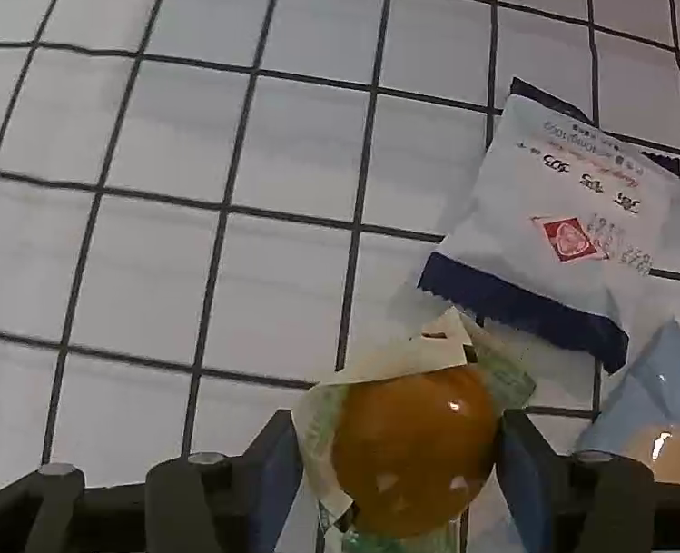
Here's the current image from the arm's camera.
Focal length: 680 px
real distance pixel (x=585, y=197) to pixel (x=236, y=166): 0.103 m
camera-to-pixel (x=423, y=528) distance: 0.140 m
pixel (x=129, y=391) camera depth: 0.177 m
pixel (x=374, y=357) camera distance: 0.147 m
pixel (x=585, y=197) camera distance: 0.188 m
